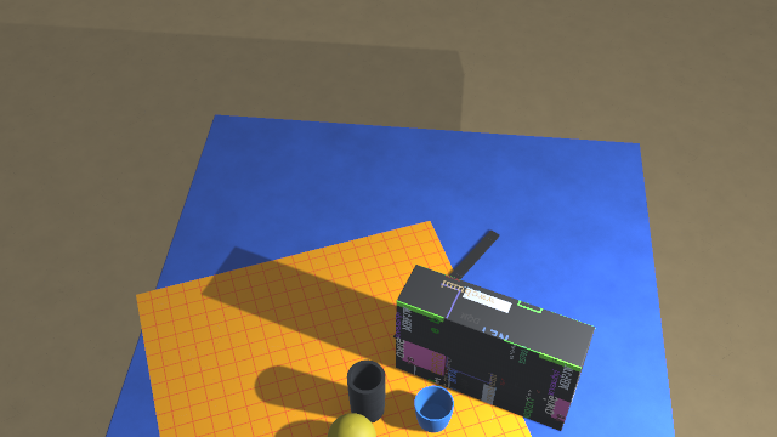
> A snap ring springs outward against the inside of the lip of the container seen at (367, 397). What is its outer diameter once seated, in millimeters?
36
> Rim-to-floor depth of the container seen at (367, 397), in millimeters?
71
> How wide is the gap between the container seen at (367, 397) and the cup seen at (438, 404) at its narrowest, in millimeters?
36
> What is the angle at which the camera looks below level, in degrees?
49
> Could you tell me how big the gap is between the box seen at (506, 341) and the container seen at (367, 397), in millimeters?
44
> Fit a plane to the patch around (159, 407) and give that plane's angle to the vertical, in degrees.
89
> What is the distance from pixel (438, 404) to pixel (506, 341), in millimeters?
158
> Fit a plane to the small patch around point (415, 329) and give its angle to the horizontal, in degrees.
90
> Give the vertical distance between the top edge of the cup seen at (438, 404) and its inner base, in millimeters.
34
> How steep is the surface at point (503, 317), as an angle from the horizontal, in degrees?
0
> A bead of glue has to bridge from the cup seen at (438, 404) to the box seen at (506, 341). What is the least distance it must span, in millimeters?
22
